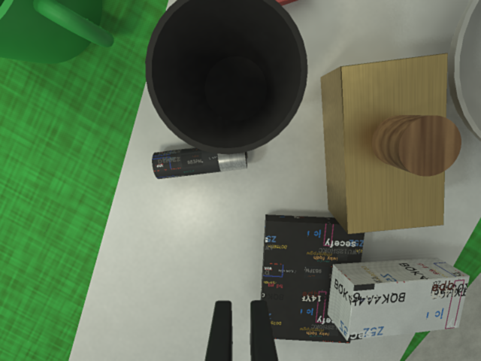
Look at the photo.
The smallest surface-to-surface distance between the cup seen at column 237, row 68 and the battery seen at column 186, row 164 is 1.1 centimetres.
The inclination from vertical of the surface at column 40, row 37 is 2°.
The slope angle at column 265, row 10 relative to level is 83°.
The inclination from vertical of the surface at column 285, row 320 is 90°.
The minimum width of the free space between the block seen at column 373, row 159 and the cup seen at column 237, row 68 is 3.2 centimetres.
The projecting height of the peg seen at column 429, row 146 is 3.5 centimetres.
